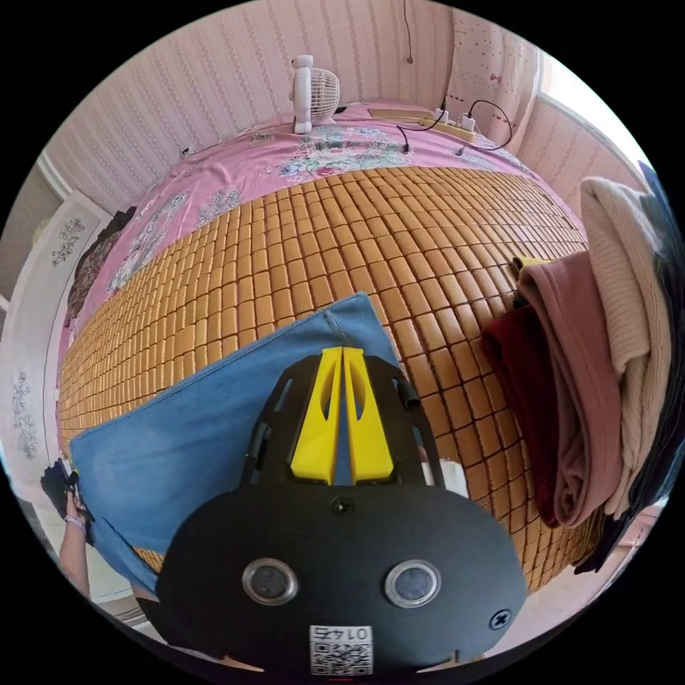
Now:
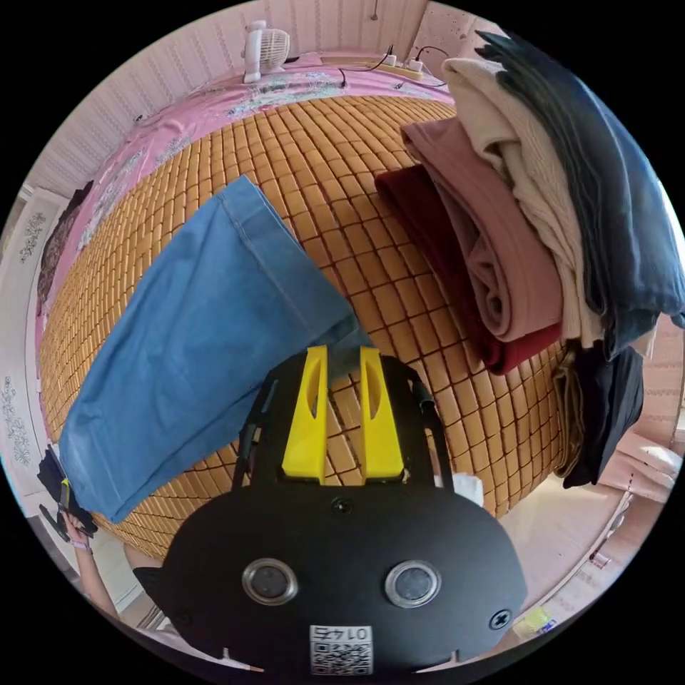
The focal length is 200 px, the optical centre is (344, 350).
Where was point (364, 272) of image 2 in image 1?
[460, 449]
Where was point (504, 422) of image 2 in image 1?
[541, 547]
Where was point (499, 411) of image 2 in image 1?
[540, 541]
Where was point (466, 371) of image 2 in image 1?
[523, 522]
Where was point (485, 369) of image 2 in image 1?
[538, 516]
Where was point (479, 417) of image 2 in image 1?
[523, 550]
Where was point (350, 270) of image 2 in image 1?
[447, 447]
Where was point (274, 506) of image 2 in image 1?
on the gripper
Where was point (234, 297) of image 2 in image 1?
hidden
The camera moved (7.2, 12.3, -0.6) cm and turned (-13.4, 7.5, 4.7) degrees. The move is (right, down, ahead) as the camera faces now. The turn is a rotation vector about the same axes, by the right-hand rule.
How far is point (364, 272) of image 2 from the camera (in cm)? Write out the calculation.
Match in image 1: (460, 449)
Lens distortion: too large to triangulate
Estimated depth ≈ 19.1 cm
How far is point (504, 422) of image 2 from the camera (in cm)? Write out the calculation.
Match in image 1: (541, 547)
Lens distortion: too large to triangulate
Estimated depth ≈ 18.3 cm
